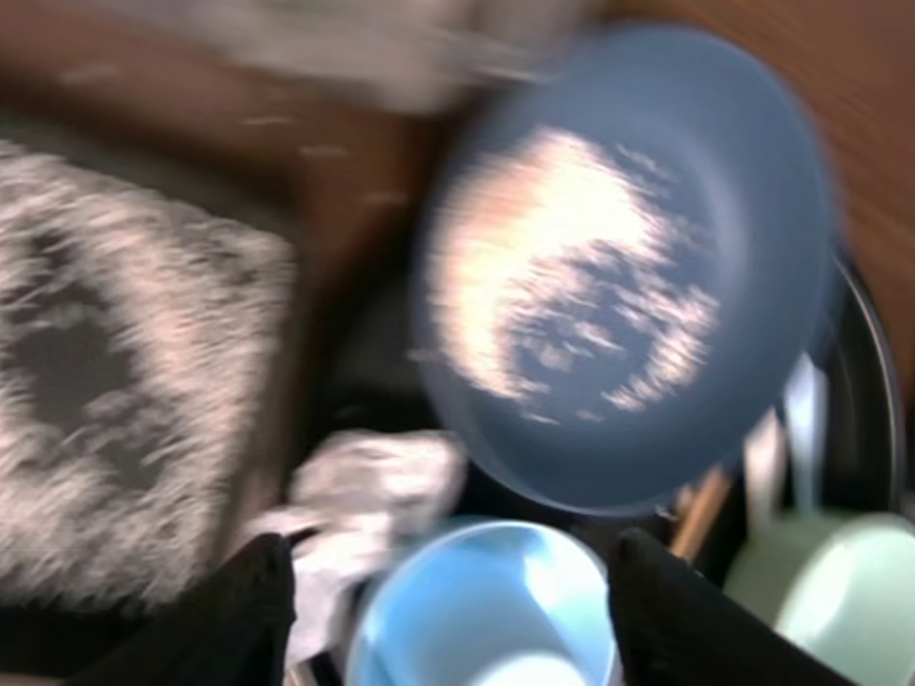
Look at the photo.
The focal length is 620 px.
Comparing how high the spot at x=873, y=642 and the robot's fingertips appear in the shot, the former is lower.
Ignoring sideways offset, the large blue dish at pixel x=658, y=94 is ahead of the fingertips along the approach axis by 22.4 centimeters.
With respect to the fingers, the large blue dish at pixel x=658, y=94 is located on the right.
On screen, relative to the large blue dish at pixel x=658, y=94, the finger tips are lower.
